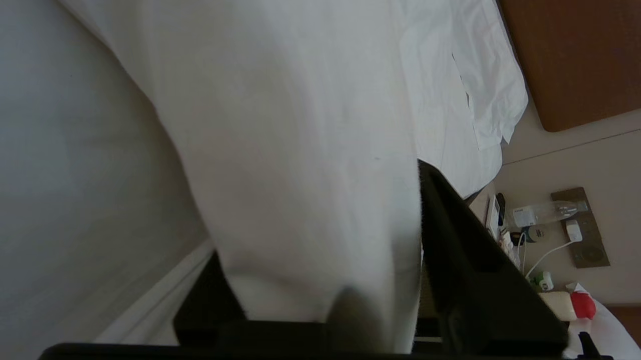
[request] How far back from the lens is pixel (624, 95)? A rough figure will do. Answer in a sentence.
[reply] It's roughly 887 mm from the lens.
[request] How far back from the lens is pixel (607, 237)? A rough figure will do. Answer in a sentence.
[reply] It's roughly 972 mm from the lens.
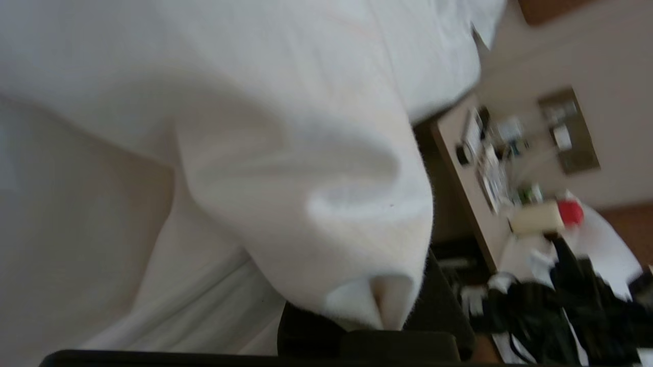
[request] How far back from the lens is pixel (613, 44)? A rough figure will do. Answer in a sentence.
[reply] It's roughly 832 mm from the lens.
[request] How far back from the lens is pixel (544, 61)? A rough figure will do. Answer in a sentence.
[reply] It's roughly 914 mm from the lens.
